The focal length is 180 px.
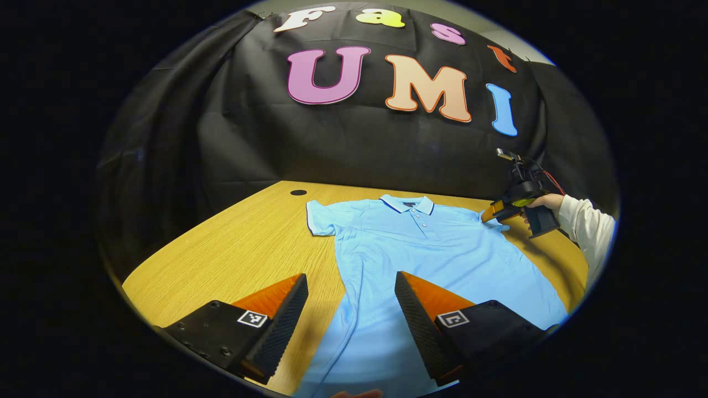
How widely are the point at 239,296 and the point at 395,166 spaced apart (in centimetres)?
59.1

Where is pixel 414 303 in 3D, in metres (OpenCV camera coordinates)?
(0.038, 0.074, 0.092)

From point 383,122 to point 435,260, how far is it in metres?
0.499

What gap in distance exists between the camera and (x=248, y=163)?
1.939 ft

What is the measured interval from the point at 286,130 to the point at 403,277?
2.078 ft

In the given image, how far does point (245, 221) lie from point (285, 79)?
1.890 feet

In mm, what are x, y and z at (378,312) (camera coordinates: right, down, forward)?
(27, 140, 161)

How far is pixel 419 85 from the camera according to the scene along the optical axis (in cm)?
45.5

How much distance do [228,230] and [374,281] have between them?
30.3 centimetres

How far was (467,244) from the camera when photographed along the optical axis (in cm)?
29.2

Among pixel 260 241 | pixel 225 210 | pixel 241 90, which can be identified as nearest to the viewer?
pixel 260 241

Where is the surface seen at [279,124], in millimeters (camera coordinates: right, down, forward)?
(-272, -326, 548)

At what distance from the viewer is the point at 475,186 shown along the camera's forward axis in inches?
23.31

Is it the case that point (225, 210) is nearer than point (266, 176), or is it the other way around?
point (225, 210)

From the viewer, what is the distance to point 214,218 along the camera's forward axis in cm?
32.8

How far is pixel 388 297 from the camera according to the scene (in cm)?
18.4

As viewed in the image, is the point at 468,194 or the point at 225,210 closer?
the point at 225,210

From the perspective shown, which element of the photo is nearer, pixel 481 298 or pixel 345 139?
pixel 481 298

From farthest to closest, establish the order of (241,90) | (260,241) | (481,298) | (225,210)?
(241,90) → (225,210) → (260,241) → (481,298)

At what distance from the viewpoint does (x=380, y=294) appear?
0.621 ft

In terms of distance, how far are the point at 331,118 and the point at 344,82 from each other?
0.160m

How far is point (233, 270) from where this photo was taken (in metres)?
0.196

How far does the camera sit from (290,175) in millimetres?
636
